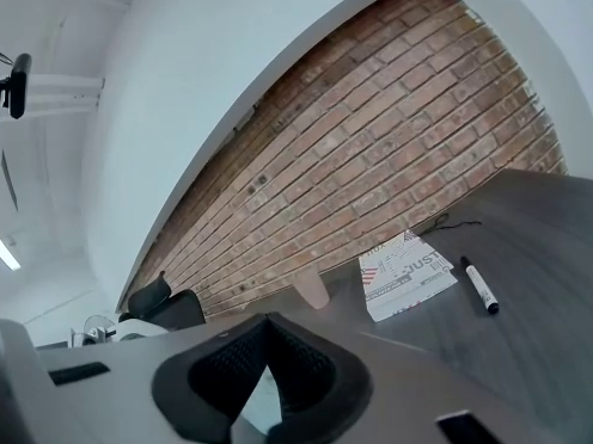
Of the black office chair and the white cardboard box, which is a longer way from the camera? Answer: the black office chair
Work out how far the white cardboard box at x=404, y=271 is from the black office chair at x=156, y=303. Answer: around 110.0 centimeters
